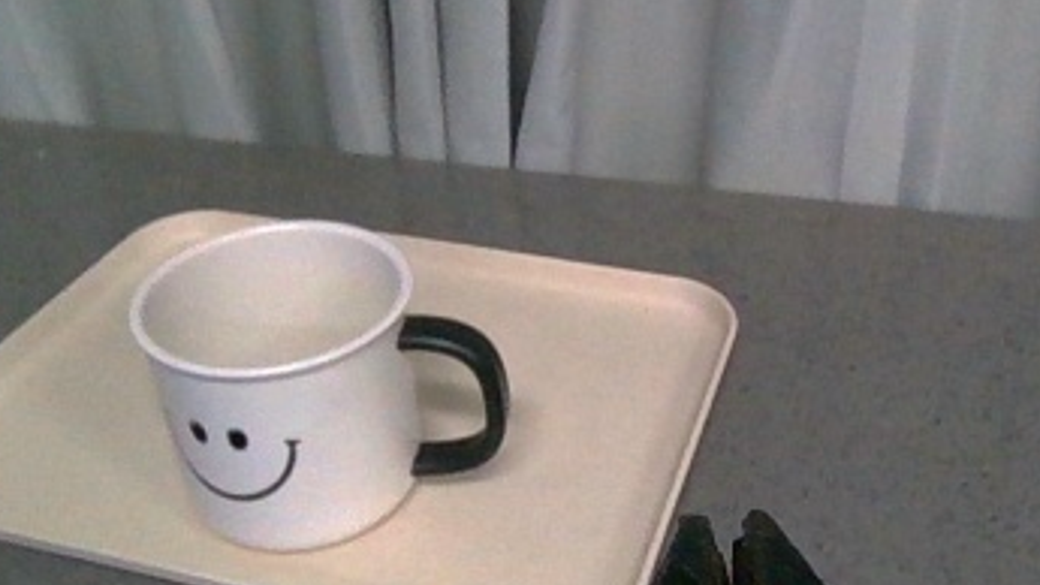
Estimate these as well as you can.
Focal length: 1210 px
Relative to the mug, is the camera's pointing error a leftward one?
No
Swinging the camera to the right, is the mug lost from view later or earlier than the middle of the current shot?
Earlier
